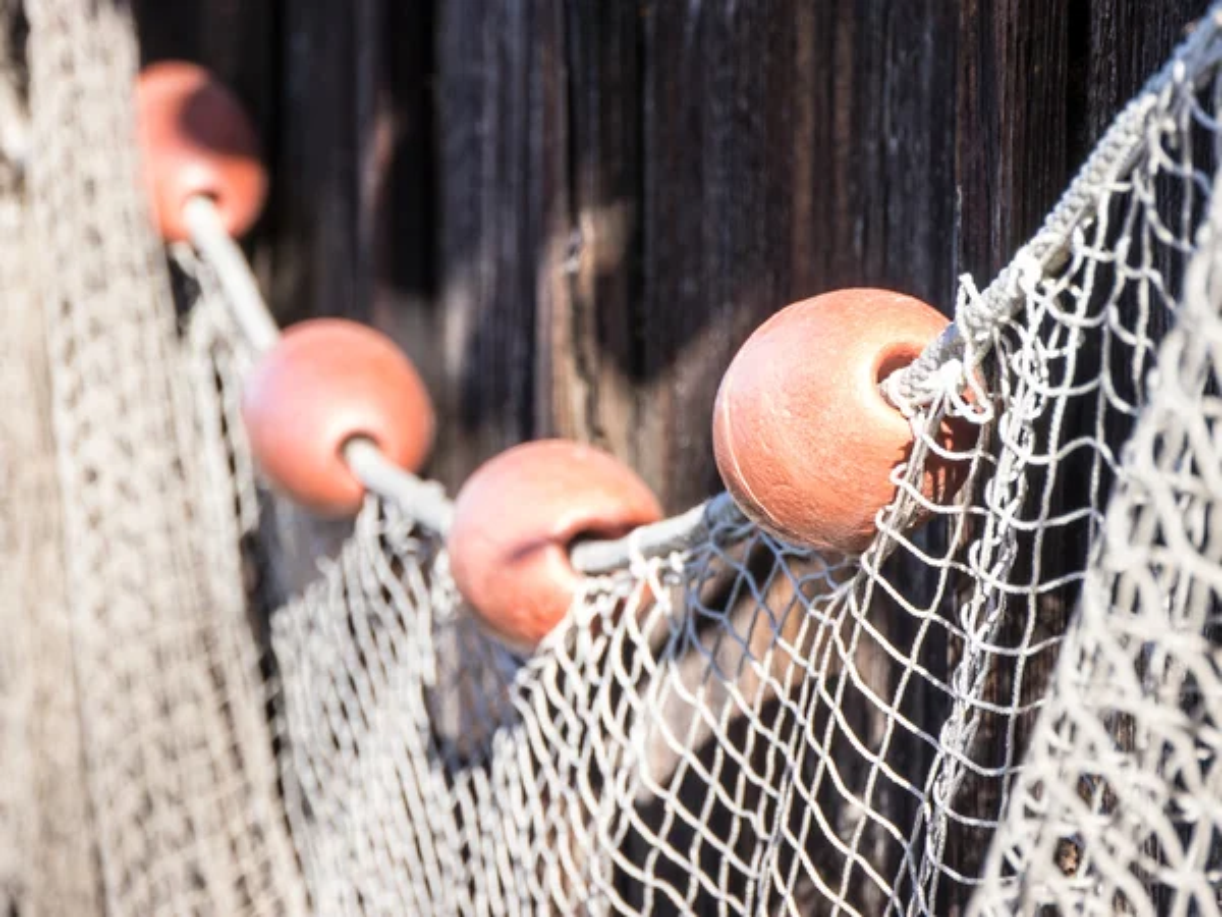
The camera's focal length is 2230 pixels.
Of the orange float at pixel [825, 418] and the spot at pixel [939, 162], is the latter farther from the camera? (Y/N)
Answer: Y
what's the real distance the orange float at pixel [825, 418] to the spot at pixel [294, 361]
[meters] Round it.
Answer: roughly 0.47 m
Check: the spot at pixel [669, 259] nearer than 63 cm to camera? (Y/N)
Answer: N
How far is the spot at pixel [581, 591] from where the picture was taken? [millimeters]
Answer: The depth is 991 mm.
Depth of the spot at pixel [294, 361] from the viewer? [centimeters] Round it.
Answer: About 120 cm from the camera.
